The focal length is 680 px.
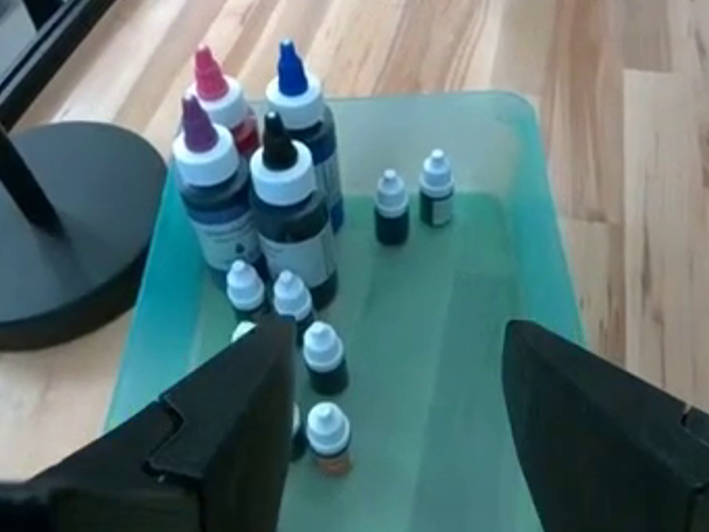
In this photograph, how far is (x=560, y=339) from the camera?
9.7 centimetres

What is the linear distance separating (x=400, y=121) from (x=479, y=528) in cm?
20.7

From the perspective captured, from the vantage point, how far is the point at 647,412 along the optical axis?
2.95 inches

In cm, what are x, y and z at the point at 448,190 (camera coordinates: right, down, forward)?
(5.1, -4.2, 36.6)

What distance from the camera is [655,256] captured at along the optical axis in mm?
364

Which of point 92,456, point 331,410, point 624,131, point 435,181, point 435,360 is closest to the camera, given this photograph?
point 92,456

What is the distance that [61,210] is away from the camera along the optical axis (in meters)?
0.38

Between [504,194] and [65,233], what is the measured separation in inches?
9.82

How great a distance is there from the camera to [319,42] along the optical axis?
0.51 meters

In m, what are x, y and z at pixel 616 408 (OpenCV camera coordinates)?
(0.029, 0.016, 0.076)

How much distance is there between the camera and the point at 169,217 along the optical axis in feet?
1.09

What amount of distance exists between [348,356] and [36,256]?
17.7cm

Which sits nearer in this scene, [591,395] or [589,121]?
[591,395]

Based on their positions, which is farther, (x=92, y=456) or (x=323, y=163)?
(x=323, y=163)

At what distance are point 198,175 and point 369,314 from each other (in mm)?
116

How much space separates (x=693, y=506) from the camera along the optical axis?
0.06 meters

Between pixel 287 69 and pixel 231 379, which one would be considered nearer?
pixel 231 379

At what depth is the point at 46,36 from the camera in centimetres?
51.3

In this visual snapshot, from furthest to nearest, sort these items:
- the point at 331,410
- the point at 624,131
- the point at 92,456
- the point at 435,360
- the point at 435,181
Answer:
the point at 624,131, the point at 435,181, the point at 435,360, the point at 331,410, the point at 92,456

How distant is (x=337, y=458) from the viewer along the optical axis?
0.29m

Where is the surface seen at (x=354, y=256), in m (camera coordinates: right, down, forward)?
(0.000, -0.006, 0.379)

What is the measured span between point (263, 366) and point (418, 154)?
12.24 inches

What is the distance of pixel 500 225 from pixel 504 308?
0.187 ft
